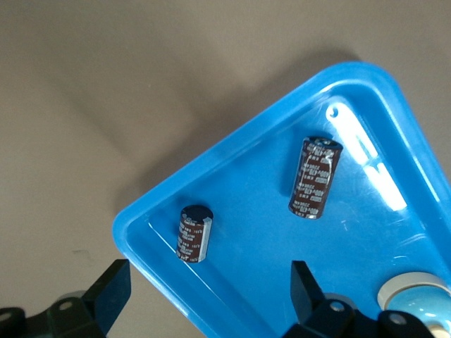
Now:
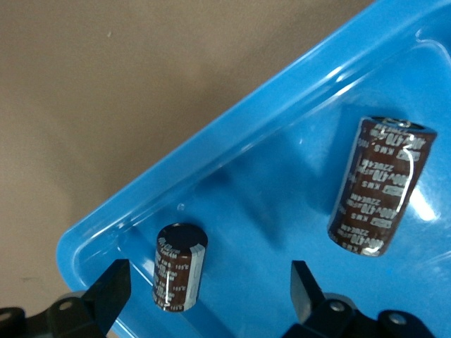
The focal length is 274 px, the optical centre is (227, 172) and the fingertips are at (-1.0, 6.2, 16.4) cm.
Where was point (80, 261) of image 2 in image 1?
[127, 233]
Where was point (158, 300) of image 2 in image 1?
[181, 255]
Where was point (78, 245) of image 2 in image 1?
[127, 221]
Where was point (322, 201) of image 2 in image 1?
[284, 187]
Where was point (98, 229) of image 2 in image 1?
[141, 210]
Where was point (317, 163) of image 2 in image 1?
[281, 164]
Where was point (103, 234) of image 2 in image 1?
[144, 214]
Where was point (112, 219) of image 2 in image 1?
[150, 203]
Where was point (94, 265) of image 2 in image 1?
[135, 236]
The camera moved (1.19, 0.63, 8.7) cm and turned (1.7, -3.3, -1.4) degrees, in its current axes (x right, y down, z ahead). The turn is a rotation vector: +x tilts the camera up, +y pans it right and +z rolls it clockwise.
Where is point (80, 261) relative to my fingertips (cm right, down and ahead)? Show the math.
Match in image 1: (127, 233)
Lens distortion: small
Without the rotation = (127, 233) rotated by (-1.7, 3.3, 1.4) degrees = (142, 238)
Disparity in x = 142 - 80 = 62 px
Pixels from centre = 142 - 227 = -85 px
Depth = (focal length * move right - pixels from centre * move ahead) / disparity = (274 * 1.19 - (-85) * 8.7) / 62 = (326.06 - (-739.5)) / 62 = 1065.56 / 62 = 17.2 cm
Right of the camera: about -9.4 cm
Down from the camera: about 5.7 cm
From the fingertips = (right, down, depth) - fingertips = (-9.4, 5.7, 17.2) - (-1.0, 6.2, 16.4) = (-8.4, -0.5, 0.8) cm
Between the fingers? no
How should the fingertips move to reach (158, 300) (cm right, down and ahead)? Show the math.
Match in image 1: (181, 255)
Lens distortion: small
Without the rotation = (181, 255) rotated by (-1.7, 3.3, 1.4) degrees = (195, 262)
Disparity in y = 262 - 300 = -38 px
Pixels from centre = 262 - 172 = 90 px
Depth = (focal length * move down - pixels from centre * move ahead) / disparity = (274 * 0.63 - 90 * 8.7) / (-38) = (172.62 - 783) / (-38) = -610.38 / (-38) = 16.1 cm
Right of the camera = (x - centre x) * depth / focal length = (158 - 227) * 16.1 / 274 = -4.1 cm
Down from the camera = (y - centre y) * depth / focal length = (300 - 172) * 16.1 / 274 = 7.5 cm
From the fingertips = (right, down, depth) - fingertips = (-4.1, 7.5, 16.1) - (-1.0, 6.2, 16.4) = (-3.1, 1.3, -0.3) cm
Between the fingers? maybe
